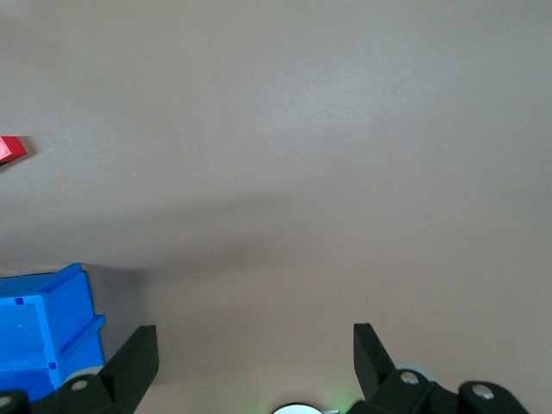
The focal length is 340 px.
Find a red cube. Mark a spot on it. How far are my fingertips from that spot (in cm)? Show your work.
Where the fingertips would meet: pixel (256, 329), depth ≈ 16.4 cm
Red cube: pixel (10, 149), depth ≈ 58.5 cm
Ahead = object depth - fingertip depth = 58.5 - 16.4 = 42.1 cm
Right of the fingertips ≈ -46.3 cm
Down from the fingertips ≈ -16.4 cm
Distance = √(ahead² + right² + down²) = √(42.1² + (-46.3)² + (-16.4)²) = 64.7 cm
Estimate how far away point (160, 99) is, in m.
0.600
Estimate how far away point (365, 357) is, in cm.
12.9
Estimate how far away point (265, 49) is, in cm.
57.9
